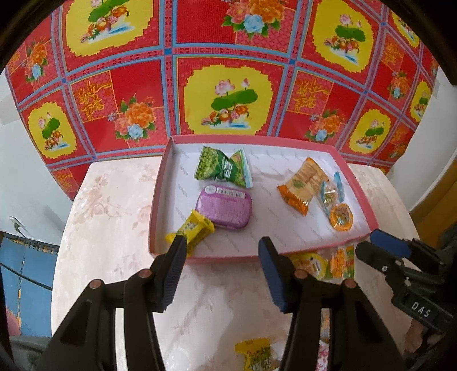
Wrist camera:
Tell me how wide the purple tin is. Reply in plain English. The purple tin has a width of 2.3 inches.
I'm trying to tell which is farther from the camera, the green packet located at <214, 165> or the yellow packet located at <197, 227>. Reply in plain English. Of the green packet located at <214, 165> and the yellow packet located at <197, 227>, the more remote from the camera is the green packet.
